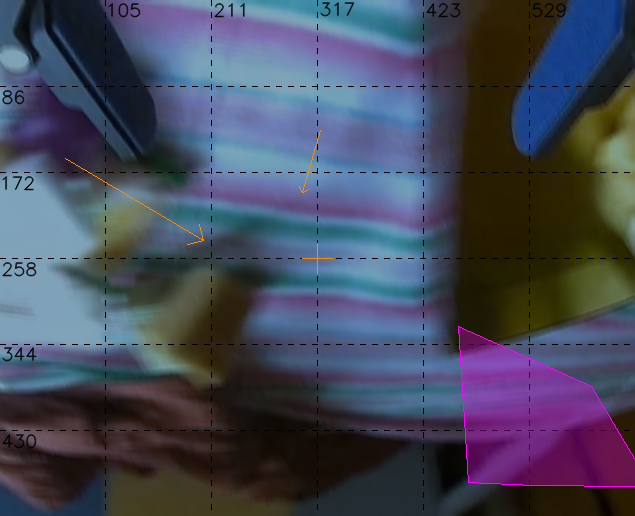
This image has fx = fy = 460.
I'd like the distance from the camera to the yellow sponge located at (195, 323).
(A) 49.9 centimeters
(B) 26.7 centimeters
(B) 26.7 centimeters
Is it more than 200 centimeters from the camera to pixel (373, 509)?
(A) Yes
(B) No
(B) No
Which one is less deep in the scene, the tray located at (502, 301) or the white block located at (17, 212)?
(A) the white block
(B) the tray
(A) the white block
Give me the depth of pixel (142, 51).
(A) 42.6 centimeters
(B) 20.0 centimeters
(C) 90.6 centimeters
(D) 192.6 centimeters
(B) 20.0 centimeters
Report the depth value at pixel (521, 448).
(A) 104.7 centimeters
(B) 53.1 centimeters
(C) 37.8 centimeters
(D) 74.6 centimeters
(D) 74.6 centimeters
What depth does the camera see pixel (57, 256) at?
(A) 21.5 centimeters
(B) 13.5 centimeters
(A) 21.5 centimeters
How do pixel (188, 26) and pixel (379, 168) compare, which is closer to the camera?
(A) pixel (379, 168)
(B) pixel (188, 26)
(B) pixel (188, 26)
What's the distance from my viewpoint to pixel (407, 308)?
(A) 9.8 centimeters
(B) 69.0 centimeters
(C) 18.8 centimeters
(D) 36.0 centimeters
(D) 36.0 centimeters
